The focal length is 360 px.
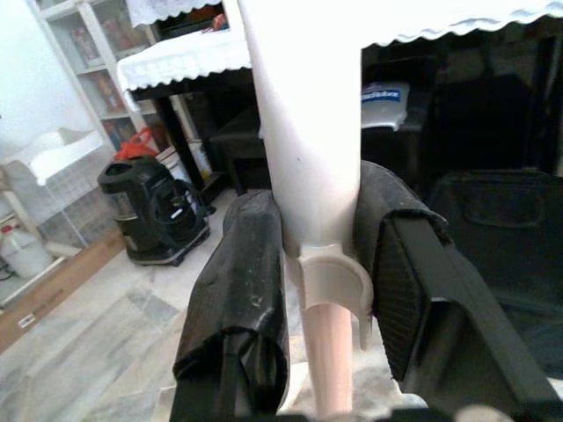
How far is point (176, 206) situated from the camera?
4.396 ft

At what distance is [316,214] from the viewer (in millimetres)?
81

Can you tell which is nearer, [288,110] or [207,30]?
[288,110]

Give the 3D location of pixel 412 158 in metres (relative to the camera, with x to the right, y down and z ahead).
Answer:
(0.348, -0.125, 0.957)

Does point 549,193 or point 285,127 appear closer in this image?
point 285,127

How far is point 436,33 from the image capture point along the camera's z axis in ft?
2.76

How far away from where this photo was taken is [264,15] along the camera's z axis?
65 millimetres

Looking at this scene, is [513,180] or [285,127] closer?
[285,127]

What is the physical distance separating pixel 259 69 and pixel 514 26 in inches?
37.63

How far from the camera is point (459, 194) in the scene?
967 millimetres

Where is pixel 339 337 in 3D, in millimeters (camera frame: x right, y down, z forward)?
(18, 42, 113)

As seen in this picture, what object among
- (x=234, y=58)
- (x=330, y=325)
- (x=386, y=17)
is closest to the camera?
(x=330, y=325)

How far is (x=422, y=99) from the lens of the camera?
0.98 m

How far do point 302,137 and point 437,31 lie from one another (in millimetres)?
935

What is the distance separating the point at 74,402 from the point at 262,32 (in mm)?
1248

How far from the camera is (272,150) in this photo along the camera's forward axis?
0.08 metres

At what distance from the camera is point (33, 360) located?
3.843ft

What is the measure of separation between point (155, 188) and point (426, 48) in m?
0.96

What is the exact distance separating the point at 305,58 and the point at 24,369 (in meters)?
1.47

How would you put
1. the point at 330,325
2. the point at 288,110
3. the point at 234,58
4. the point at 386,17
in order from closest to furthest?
the point at 288,110
the point at 330,325
the point at 386,17
the point at 234,58

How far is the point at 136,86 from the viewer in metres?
1.33

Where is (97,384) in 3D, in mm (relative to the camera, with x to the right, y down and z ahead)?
(-534, 519, 1033)

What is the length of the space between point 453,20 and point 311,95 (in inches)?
36.73
